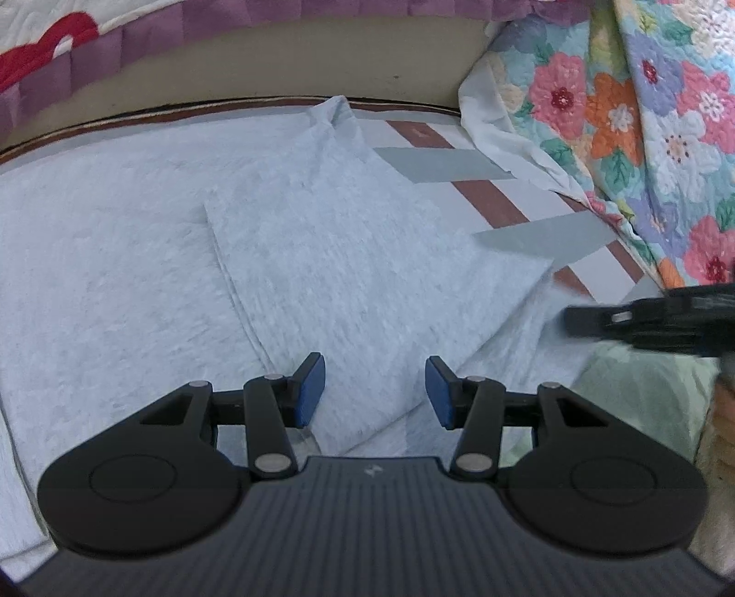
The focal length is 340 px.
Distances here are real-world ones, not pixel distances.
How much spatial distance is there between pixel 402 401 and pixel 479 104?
0.419 metres

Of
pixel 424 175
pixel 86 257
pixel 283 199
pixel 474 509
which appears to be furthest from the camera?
pixel 424 175

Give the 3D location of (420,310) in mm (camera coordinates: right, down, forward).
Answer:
(26, 11, 190)

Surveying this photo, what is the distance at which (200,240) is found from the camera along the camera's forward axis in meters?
0.182

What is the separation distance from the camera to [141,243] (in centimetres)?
16.7

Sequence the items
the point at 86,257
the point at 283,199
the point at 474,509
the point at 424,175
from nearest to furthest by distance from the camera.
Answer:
the point at 474,509
the point at 86,257
the point at 283,199
the point at 424,175

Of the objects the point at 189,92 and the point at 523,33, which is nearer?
the point at 189,92

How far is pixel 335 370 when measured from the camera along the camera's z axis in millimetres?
154

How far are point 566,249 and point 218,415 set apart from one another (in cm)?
33.2

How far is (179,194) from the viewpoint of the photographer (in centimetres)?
19.8

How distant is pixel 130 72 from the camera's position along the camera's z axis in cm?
21.6

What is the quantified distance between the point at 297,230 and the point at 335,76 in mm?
263

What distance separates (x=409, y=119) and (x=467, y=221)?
191 mm

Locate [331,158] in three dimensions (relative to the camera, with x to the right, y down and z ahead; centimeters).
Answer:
(-3.2, -10.4, 25.8)

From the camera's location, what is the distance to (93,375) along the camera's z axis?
11.4 centimetres

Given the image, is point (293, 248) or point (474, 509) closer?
point (474, 509)

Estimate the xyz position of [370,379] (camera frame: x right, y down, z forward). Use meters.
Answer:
(-0.001, 0.041, 0.156)

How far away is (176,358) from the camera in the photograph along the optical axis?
0.448 ft

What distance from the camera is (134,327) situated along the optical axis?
0.137 metres

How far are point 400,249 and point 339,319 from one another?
69mm

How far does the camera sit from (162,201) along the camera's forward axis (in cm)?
19.0

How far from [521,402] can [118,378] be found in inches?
6.30

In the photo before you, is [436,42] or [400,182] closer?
[400,182]
